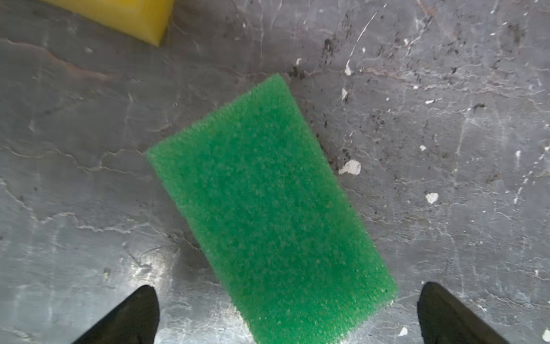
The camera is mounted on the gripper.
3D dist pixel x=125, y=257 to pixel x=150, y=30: 100 mm
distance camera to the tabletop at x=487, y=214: 157 mm
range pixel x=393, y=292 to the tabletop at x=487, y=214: 82 mm
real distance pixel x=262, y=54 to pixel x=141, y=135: 72 mm
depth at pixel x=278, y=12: 140 mm
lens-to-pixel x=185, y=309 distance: 140 mm
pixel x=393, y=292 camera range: 131 mm
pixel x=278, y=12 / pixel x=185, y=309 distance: 151 mm
